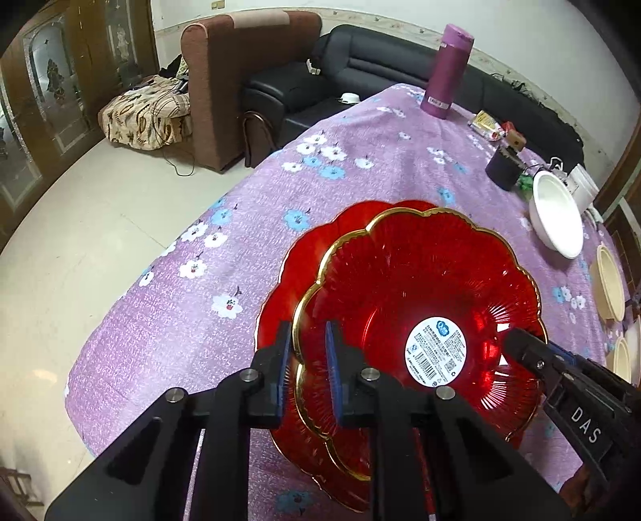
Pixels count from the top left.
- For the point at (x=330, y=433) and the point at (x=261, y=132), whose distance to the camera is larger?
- the point at (x=261, y=132)
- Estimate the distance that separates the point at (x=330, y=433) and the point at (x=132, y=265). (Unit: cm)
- 129.0 cm
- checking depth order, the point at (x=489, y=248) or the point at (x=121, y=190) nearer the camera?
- the point at (x=489, y=248)
